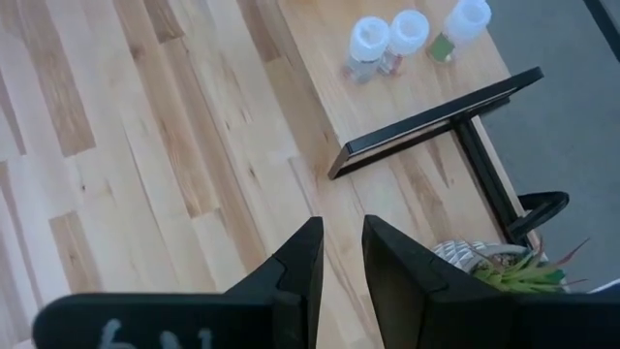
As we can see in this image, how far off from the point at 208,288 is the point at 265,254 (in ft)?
0.290

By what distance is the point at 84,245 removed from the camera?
423 millimetres

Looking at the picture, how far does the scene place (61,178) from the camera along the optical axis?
1.422 feet

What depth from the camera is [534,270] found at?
28.5cm

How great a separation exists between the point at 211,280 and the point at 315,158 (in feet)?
0.724

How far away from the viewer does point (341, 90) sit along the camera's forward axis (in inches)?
12.51

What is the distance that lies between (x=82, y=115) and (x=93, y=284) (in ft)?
0.776

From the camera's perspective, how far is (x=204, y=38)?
1.554 feet

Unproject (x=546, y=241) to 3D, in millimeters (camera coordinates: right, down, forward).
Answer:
(947, 264, 1277)

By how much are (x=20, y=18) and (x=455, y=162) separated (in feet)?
2.233

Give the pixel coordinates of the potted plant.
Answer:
[510, 267]

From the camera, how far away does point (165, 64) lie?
0.465m

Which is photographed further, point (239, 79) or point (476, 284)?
point (239, 79)

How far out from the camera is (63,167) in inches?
17.16

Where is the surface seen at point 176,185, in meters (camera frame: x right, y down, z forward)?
(-0.195, 0.012, 0.441)

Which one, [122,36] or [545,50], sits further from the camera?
[545,50]

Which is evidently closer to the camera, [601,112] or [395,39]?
[395,39]

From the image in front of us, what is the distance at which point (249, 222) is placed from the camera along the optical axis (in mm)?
439
